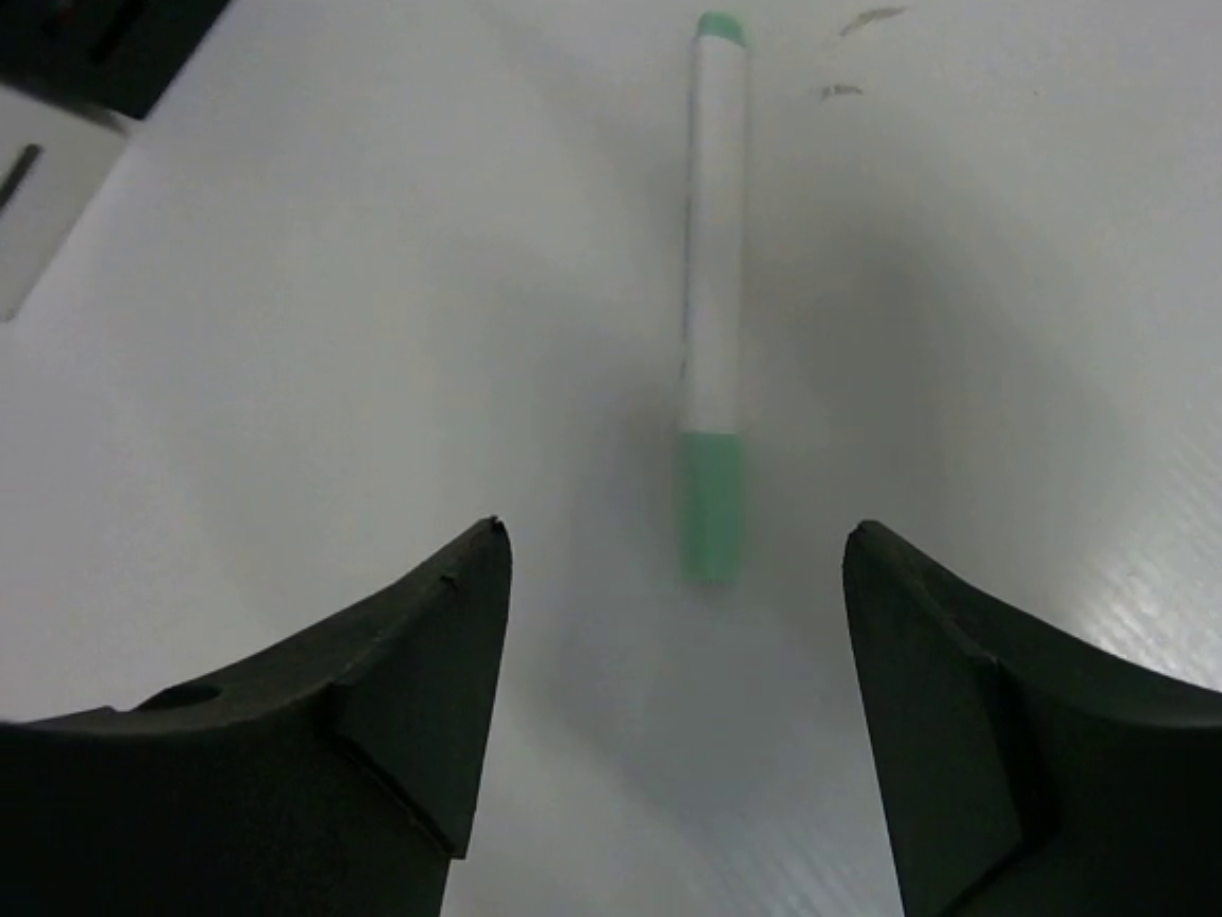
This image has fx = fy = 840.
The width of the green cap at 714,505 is 13mm.
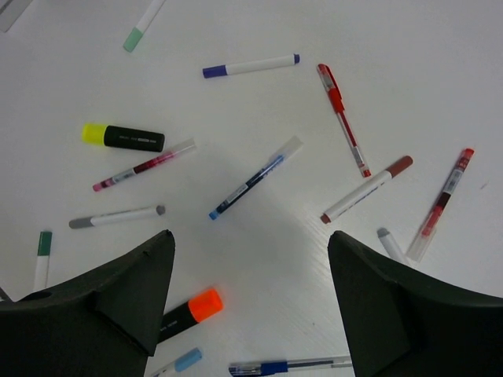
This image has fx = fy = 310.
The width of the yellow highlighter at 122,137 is 27mm.
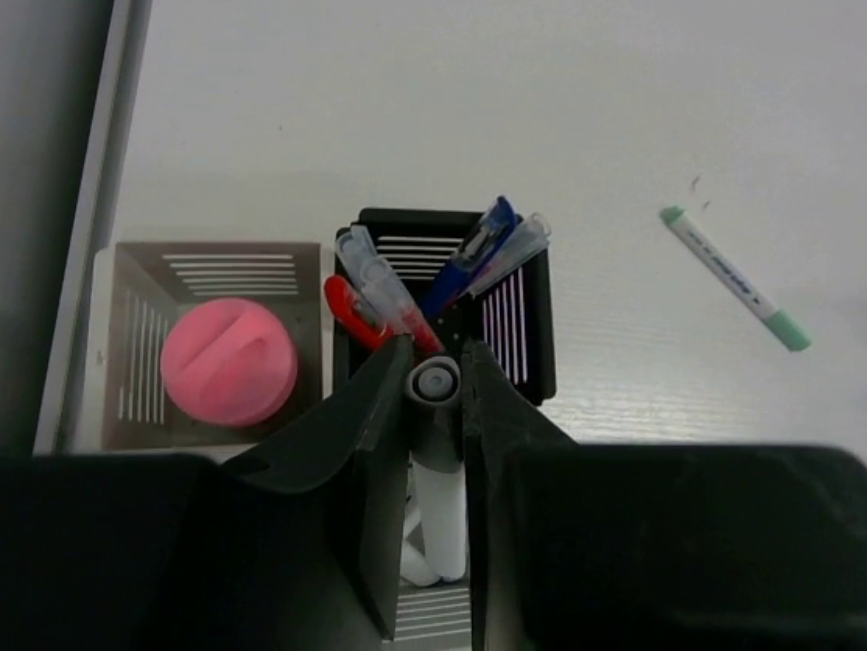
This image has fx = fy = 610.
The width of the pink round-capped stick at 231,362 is 42mm.
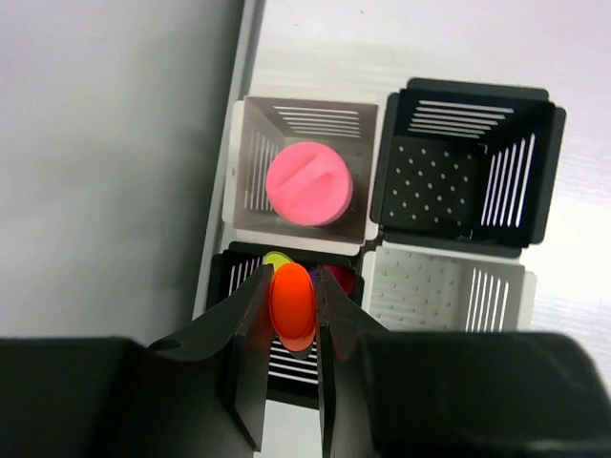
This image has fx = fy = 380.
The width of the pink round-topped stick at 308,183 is 42mm.
